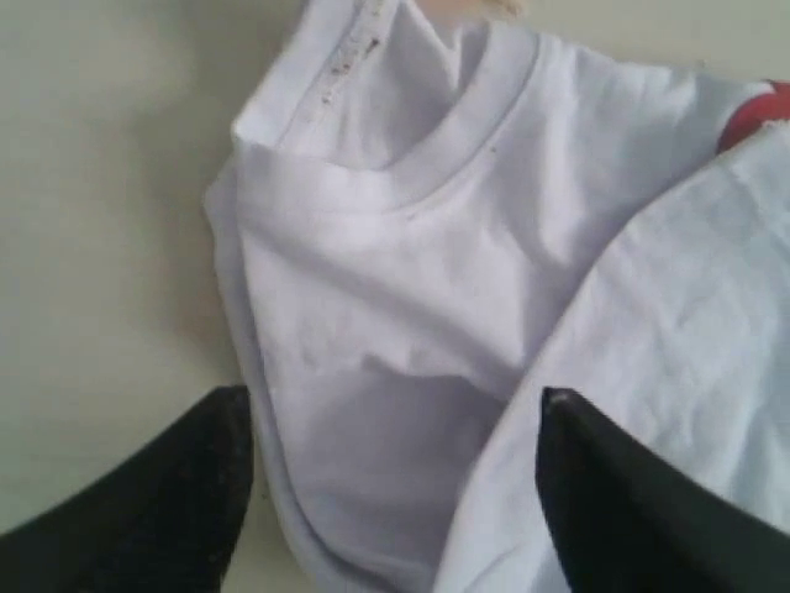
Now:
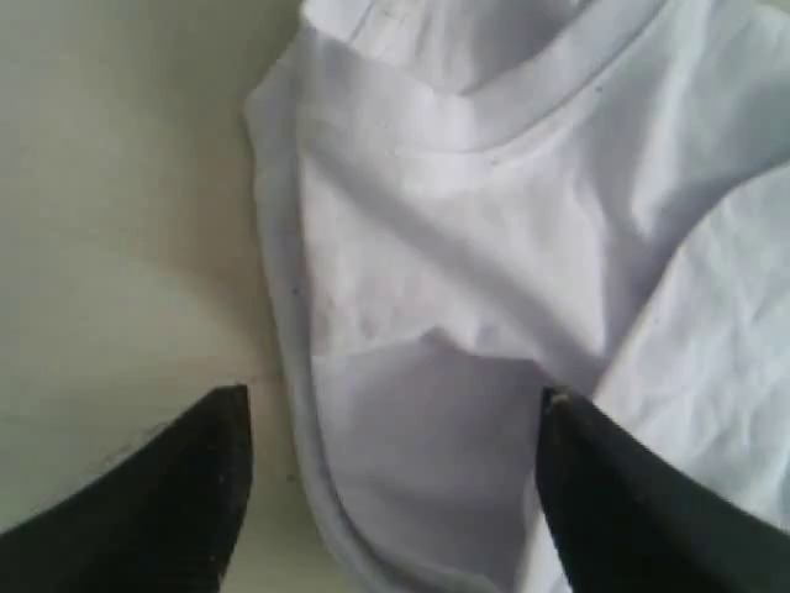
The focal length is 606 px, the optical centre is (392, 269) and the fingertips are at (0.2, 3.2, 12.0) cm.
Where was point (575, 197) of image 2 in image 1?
[491, 236]
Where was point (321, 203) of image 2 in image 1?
[258, 265]
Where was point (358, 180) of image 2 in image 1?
[286, 245]
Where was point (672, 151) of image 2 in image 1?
[570, 190]
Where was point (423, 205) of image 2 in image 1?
[343, 257]
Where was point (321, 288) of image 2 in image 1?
[264, 332]
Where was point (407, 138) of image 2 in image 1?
[323, 209]
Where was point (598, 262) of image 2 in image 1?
[516, 288]
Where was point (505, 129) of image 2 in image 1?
[418, 190]
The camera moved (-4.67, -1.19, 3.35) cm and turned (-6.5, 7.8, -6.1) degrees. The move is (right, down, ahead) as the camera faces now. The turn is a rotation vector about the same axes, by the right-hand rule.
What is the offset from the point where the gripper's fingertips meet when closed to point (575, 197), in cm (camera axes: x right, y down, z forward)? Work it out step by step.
In image 1: (491, 236)
Lens distortion: small
Corrected for the turn = (491, 236) rotated by (6.5, -7.8, 6.1) degrees = (415, 174)
Disparity in x = 415 − 575 = -160 px
Pixels from centre = 415 − 392 = 23 px
Depth = (focal length × move right − pixels from centre × move ahead) / disparity = (606 × (-4.67) − 23 × 3.35) / (-160) = (-2830.02 − 77.05) / (-160) = -2907.07 / (-160) = 18.2 cm
Right of the camera = (x − centre x) × depth / focal length = (575 − 392) × 18.2 / 606 = 5.5 cm
Down from the camera = (y − centre y) × depth / focal length = (197 − 269) × 18.2 / 606 = -2.2 cm
From the fingertips = (right, down, depth) − fingertips = (5.5, -2.2, 18.2) − (0.2, 3.2, 12.0) = (5.3, -5.4, 6.2) cm
Between the fingers? no
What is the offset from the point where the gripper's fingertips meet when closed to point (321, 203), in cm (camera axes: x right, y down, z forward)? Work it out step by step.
In image 1: (258, 265)
Lens distortion: small
Corrected for the turn = (258, 265) rotated by (6.5, -7.8, 6.1) degrees = (172, 175)
Disparity in x = 172 − 321 = -149 px
Pixels from centre = 172 − 392 = -220 px
Depth = (focal length × move right − pixels from centre × move ahead) / disparity = (606 × (-4.67) − (-220) × 3.35) / (-149) = (-2830.02 − (-737)) / (-149) = -2093.02 / (-149) = 14.0 cm
Right of the camera = (x − centre x) × depth / focal length = (321 − 392) × 14.0 / 606 = -1.6 cm
Down from the camera = (y − centre y) × depth / focal length = (203 − 269) × 14.0 / 606 = -1.5 cm
From the fingertips = (right, down, depth) − fingertips = (-1.6, -1.5, 14.0) − (0.2, 3.2, 12.0) = (-1.8, -4.7, 2.0) cm
Between the fingers? no
